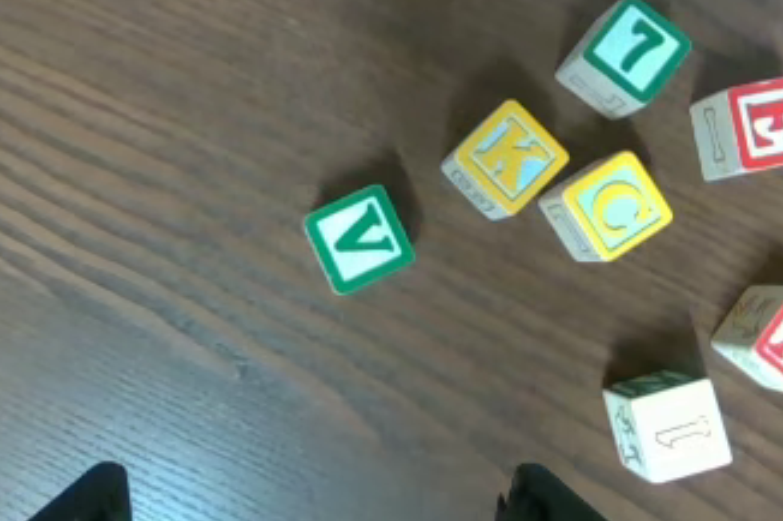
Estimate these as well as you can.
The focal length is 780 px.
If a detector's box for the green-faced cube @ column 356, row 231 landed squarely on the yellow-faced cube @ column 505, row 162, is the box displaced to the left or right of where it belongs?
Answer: right
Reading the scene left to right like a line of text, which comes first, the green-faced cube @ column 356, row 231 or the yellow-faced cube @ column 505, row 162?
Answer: the green-faced cube
